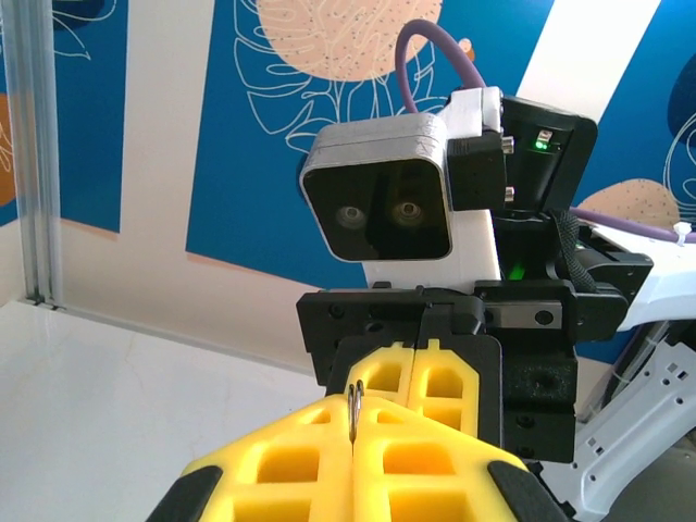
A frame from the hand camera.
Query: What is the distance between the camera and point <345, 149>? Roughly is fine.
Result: Somewhere near 13 centimeters.
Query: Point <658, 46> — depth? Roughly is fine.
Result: Estimated at 54 centimeters.
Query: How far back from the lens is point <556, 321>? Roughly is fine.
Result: Roughly 15 centimeters from the viewpoint.
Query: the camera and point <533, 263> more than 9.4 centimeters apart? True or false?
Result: True
